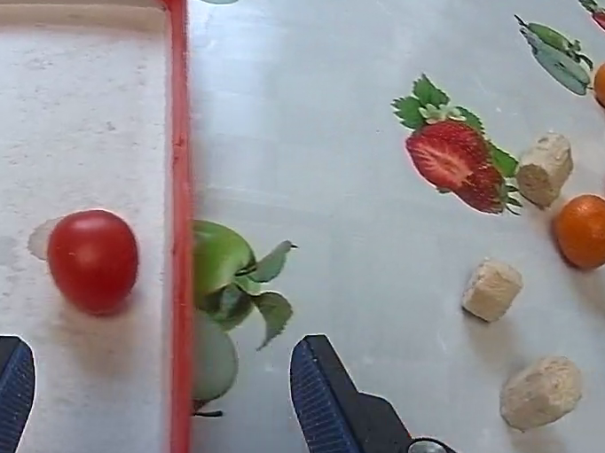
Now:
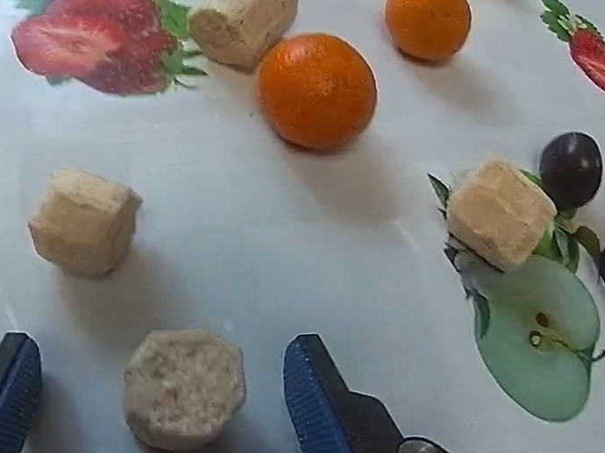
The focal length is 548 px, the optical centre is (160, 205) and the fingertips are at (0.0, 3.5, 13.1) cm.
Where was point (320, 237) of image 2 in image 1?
[582, 324]
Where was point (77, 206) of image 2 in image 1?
[503, 281]
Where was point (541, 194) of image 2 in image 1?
out of view
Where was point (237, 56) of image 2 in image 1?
[542, 198]
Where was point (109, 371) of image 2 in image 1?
[493, 386]
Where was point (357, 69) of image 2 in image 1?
out of view
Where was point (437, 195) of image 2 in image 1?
out of view
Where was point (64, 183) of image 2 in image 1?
[496, 267]
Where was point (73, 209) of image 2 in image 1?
[501, 281]
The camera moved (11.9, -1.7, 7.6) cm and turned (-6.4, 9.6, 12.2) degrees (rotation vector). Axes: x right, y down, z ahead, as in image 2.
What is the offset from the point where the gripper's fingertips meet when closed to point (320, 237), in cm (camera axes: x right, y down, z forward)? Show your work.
Same point in image 1: (582, 324)
Lens distortion: too large to triangulate
Estimated depth: about 15.1 cm
Right of the camera: about 4.6 cm
Down from the camera: about 0.9 cm
Offset = (right, down, depth) - fingertips = (4.6, 0.9, 15.1) - (0.0, 3.5, 13.1) = (4.6, -2.6, 2.0) cm
If I closed now, would that point be between the fingertips? no
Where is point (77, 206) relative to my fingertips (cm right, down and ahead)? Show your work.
Same point in image 1: (503, 281)
Lens distortion: too large to triangulate
Estimated depth: about 12.2 cm
Right of the camera = (x - centre x) * depth / focal length = (77 - 160) * 12.2 / 548 = -1.8 cm
Down from the camera = (y - centre y) * depth / focal length = (206 - 205) * 12.2 / 548 = 0.0 cm
Offset = (right, down, depth) - fingertips = (-1.8, 0.0, 12.2) - (0.0, 3.5, 13.1) = (-1.8, -3.5, -0.9) cm
If I closed now, would that point be between the fingertips? no
